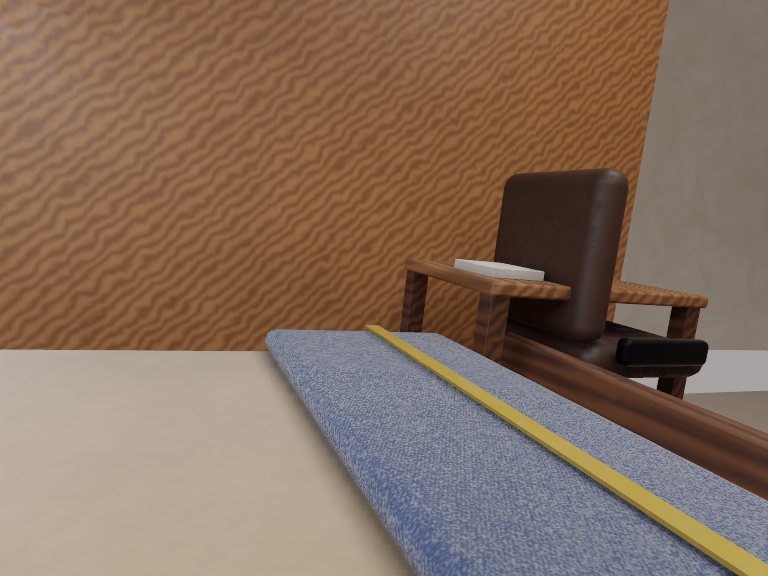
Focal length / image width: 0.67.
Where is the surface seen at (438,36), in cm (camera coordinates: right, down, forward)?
(21.2, -97.7, 201.8)

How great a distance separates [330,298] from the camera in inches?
79.69

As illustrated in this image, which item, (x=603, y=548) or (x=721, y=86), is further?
(x=721, y=86)

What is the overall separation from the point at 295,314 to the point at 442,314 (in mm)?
639

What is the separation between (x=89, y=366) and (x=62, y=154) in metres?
0.884

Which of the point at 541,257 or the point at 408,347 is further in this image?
the point at 541,257

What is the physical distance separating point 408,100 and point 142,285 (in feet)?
3.904

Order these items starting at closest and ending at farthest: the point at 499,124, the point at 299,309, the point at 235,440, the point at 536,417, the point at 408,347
1. the point at 235,440
2. the point at 536,417
3. the point at 408,347
4. the point at 299,309
5. the point at 499,124

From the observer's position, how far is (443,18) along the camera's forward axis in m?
2.014

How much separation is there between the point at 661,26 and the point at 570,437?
2.390 m

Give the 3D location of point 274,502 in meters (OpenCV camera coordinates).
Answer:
(-0.138, 0.270, 0.654)

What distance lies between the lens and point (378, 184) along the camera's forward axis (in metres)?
2.023

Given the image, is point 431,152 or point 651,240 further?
point 651,240

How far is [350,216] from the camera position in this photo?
6.565 ft

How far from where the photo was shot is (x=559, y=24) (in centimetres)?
221.7

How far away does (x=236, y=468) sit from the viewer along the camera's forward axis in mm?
727

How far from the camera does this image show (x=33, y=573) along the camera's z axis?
0.489 meters

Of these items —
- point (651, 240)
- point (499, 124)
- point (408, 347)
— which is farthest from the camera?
point (651, 240)

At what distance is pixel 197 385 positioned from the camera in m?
1.032

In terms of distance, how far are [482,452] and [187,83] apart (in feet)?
5.088

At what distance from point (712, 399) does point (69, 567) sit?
371.5 centimetres

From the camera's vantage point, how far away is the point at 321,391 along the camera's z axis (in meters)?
0.912

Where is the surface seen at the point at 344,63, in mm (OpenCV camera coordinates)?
(-144, -820, 1897)
